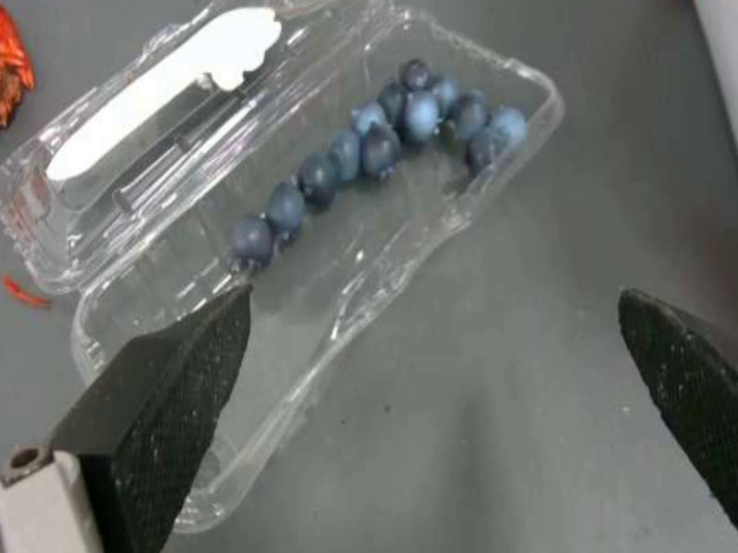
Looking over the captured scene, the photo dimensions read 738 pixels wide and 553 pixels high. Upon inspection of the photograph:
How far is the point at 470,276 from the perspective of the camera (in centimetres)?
20.0

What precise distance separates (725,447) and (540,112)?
190 millimetres

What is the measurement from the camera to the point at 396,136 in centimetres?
21.4

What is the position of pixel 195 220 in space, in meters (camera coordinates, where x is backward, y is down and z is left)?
(-0.220, -0.020, 0.084)

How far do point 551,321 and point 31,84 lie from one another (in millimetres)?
300

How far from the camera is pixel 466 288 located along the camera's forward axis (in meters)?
0.198

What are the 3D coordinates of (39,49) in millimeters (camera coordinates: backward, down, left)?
(-281, -104, 200)

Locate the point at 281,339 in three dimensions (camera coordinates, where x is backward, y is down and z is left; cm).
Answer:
(-19.1, 2.0, 3.7)

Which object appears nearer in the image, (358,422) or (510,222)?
(358,422)

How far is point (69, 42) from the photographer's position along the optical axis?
11.15 inches

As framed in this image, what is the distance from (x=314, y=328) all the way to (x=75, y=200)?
0.136m

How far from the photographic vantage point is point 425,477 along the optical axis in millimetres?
165

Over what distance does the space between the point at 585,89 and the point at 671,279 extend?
10.0 cm

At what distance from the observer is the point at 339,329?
0.192 meters

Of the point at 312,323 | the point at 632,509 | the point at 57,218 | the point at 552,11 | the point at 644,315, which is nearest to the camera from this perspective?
the point at 644,315

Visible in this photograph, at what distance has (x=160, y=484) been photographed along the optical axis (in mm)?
80

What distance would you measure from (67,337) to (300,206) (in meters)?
0.108

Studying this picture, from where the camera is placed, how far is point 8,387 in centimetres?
19.0

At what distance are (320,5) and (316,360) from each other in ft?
0.617

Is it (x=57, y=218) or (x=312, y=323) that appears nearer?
(x=312, y=323)

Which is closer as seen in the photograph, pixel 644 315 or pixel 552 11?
pixel 644 315

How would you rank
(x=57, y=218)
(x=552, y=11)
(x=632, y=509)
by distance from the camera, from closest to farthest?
1. (x=632, y=509)
2. (x=57, y=218)
3. (x=552, y=11)

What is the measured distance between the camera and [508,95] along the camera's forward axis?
0.816 feet
